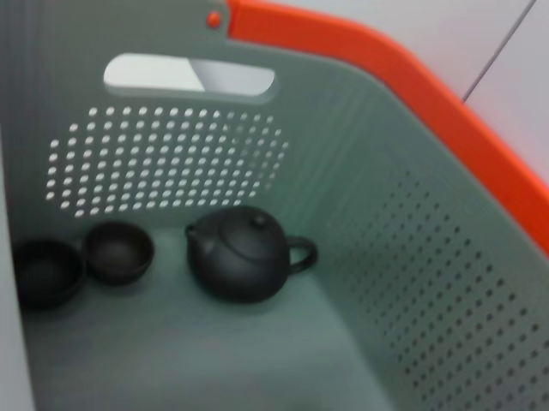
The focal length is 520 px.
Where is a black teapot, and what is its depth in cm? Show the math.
Location: (238, 246)
Endpoints: (216, 211), (278, 289)
Span in the image = √((278 - 216)² + (289 - 211)²) = 100 px
Actual span ≈ 7.5 cm
Distance from the camera = focal length · actual span / span in the image = 520 · 7.5 / 100 = 39.0 cm
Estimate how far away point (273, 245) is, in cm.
37.7
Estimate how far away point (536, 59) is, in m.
0.290
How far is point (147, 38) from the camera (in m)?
0.291
